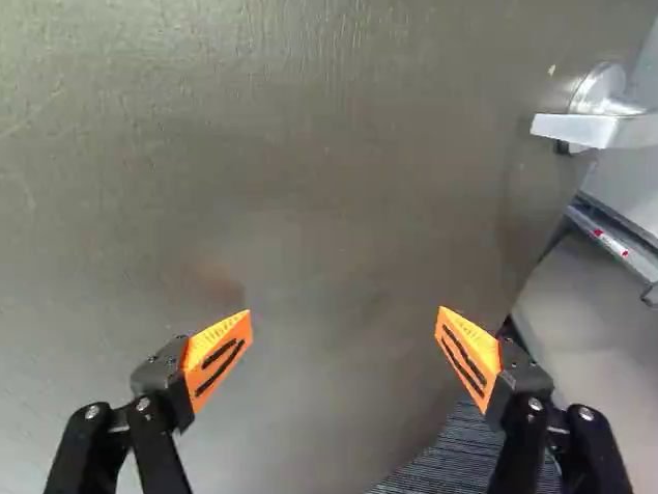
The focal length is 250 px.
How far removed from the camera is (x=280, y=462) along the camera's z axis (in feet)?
1.128

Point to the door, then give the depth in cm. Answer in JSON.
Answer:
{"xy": [310, 154], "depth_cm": 15.4}

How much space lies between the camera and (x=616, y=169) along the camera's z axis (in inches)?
27.64

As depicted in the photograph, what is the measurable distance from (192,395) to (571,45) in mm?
370

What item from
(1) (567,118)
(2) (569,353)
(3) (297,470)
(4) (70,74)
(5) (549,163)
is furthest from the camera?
(2) (569,353)

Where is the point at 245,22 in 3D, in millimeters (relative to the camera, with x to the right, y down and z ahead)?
(-37, -100, 114)

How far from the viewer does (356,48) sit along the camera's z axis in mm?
137

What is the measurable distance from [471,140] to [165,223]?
229mm

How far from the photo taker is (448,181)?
0.213 meters

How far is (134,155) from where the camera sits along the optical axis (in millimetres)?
120

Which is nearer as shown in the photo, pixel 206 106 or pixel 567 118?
pixel 206 106

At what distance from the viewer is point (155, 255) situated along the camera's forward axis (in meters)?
0.145

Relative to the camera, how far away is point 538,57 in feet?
0.621

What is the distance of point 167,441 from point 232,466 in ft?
0.961

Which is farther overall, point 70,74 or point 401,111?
point 401,111

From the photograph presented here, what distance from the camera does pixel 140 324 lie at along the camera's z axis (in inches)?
6.33

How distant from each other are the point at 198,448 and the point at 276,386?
0.103 meters

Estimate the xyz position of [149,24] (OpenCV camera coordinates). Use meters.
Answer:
(-0.072, -0.089, 0.102)
